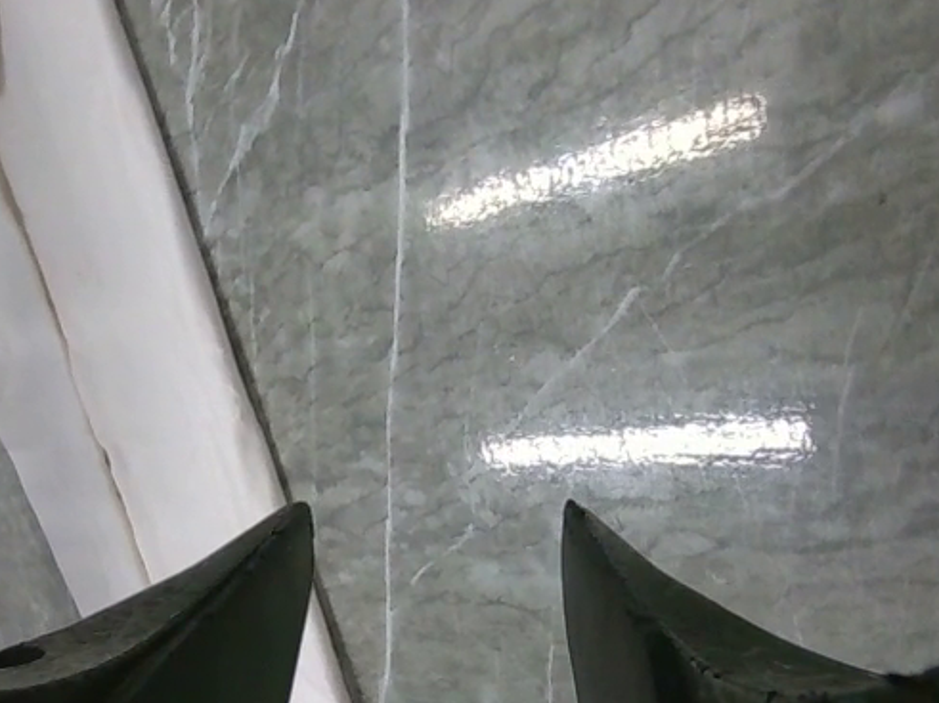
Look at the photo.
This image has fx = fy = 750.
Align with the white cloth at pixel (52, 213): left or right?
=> Left
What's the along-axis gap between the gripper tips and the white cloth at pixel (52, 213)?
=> 23.3 cm
